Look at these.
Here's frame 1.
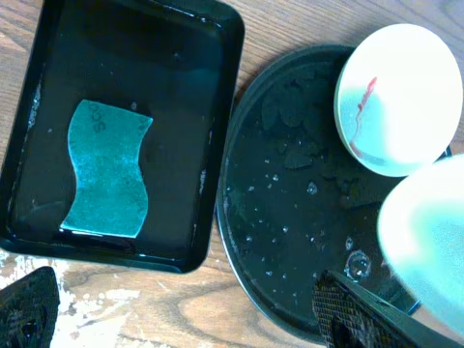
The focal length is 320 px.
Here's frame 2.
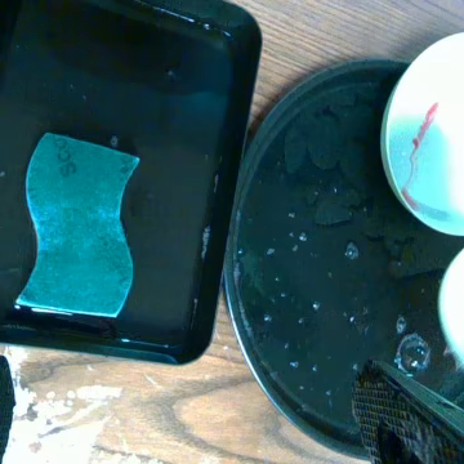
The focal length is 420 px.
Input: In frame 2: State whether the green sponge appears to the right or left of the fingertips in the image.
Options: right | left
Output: left
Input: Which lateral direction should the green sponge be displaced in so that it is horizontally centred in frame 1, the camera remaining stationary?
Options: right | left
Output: right
